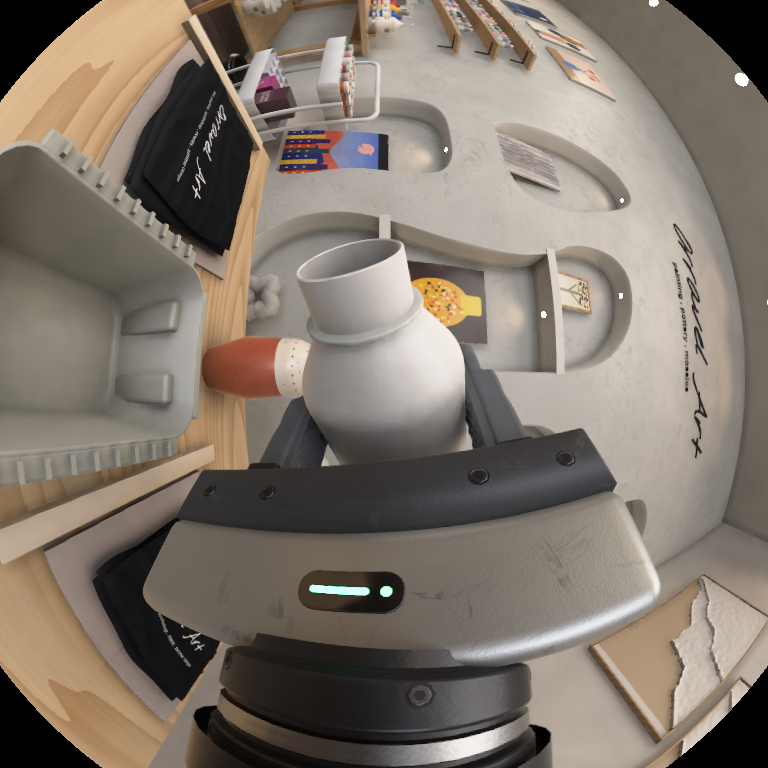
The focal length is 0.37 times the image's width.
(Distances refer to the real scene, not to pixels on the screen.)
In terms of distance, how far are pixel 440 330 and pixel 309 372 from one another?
0.047m

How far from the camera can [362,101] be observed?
0.923 m

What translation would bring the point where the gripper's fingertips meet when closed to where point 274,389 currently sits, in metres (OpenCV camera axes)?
(-0.134, 0.013, 0.170)

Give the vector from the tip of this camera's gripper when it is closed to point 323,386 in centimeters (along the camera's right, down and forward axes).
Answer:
(-2.4, 0.8, -6.2)

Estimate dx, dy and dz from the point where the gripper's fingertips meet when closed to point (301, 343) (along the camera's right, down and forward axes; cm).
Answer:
(-10.3, -4.1, 17.7)

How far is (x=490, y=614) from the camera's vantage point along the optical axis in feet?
0.103

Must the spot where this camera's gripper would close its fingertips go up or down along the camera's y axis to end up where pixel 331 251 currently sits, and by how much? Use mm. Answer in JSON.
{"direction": "up", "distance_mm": 40}

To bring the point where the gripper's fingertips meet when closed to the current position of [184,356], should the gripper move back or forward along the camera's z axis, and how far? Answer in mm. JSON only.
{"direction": "forward", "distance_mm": 27}

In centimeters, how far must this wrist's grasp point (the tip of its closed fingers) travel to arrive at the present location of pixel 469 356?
4.3

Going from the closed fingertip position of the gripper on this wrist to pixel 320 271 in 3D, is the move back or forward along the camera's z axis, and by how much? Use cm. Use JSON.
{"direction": "back", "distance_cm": 6.0}

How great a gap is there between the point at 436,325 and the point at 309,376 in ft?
0.154

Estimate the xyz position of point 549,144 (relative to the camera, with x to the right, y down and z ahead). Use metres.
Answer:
(0.890, -1.289, 0.976)

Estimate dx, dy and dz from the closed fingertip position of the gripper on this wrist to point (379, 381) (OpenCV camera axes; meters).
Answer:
(-0.006, 0.006, -0.069)

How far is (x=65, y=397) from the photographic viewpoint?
0.378 ft

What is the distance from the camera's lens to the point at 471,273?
102.6cm

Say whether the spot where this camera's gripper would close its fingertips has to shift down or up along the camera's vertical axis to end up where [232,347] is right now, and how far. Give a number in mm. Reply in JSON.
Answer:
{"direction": "up", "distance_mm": 38}

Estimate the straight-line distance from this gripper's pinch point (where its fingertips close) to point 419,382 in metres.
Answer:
0.068

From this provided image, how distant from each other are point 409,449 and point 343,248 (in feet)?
0.241

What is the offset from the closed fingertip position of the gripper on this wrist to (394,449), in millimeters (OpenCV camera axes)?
(-2, 28, -59)

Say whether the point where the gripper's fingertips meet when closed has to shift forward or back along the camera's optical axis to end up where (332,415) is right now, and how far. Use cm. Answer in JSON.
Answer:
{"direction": "back", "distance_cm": 6.3}
